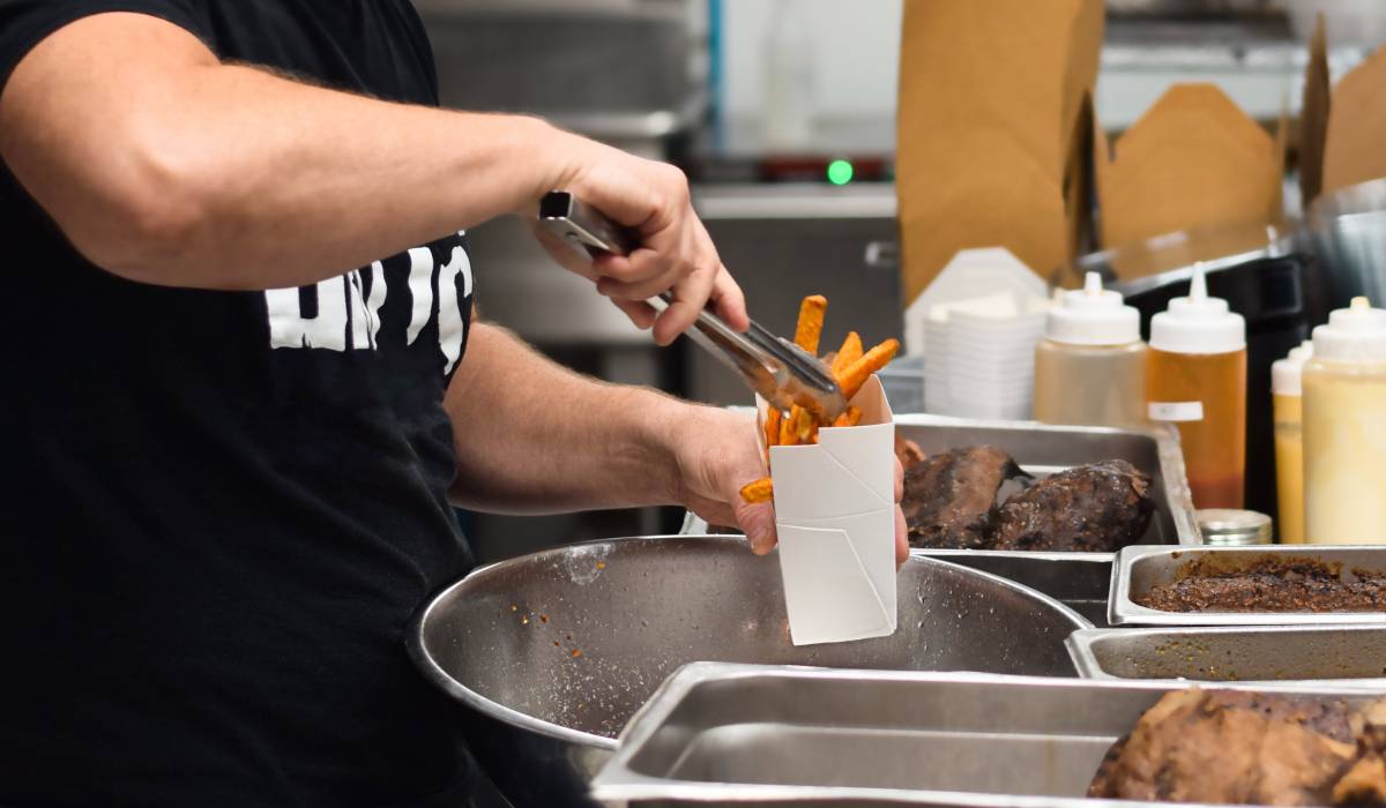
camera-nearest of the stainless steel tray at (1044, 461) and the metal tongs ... the metal tongs
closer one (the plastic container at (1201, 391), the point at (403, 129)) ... the point at (403, 129)
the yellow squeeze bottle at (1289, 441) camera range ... 2.09 m
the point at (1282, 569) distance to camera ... 1.81 m
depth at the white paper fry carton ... 1.66 m
